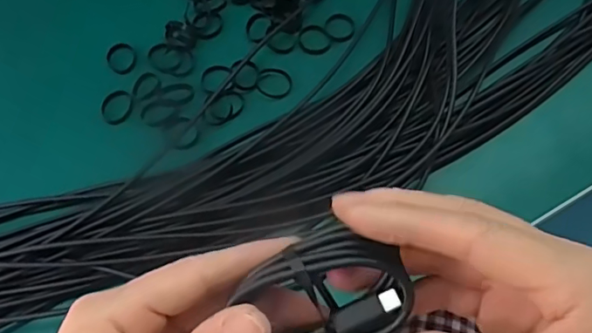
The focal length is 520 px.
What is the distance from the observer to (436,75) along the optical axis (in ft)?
1.21

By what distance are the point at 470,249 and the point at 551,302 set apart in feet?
0.10

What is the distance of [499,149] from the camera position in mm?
398

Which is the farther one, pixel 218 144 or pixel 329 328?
pixel 218 144

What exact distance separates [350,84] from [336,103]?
19 mm

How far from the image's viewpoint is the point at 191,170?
1.130ft

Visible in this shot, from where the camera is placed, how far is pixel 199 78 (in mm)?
398

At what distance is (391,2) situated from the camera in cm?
41.7

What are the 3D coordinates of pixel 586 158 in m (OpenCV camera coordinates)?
(0.209, -0.006, 0.373)

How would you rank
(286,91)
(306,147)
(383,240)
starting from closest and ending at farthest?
(383,240)
(306,147)
(286,91)

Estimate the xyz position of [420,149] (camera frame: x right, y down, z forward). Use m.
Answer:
(0.083, -0.011, 0.346)

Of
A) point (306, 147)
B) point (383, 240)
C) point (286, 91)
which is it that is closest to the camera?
point (383, 240)

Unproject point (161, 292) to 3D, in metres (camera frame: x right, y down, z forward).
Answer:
(-0.052, 0.048, 0.198)

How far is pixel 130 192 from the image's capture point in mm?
329

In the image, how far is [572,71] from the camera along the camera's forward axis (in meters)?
0.40

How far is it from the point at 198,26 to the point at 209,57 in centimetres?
3.4

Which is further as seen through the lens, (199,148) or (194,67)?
(194,67)

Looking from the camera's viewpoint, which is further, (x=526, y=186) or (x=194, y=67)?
(x=194, y=67)

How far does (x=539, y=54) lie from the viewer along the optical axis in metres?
0.40

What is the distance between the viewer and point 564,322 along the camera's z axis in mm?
167

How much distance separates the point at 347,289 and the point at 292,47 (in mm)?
249

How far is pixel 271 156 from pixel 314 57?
0.10 meters
